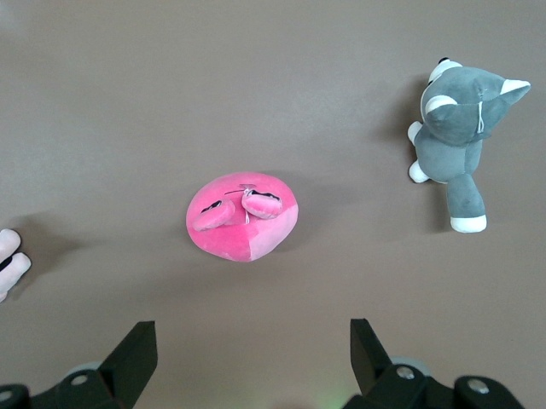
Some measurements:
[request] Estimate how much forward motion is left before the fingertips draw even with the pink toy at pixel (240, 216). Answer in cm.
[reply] 31.8 cm
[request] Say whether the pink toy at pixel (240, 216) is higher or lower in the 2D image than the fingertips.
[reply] higher
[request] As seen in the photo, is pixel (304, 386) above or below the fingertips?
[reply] below
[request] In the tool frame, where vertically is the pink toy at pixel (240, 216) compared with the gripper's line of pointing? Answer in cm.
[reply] up: 0.7 cm
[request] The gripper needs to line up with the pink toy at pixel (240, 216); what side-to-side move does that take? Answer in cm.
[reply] left: 3.7 cm
